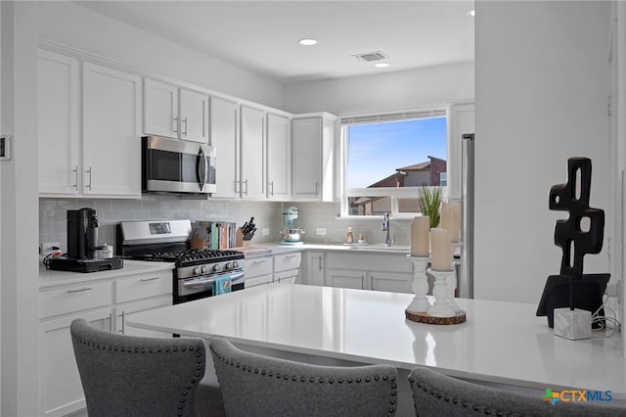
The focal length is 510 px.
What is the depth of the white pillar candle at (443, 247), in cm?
169.4
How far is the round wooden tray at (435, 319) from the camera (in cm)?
171.9
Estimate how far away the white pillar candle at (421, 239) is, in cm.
176.7
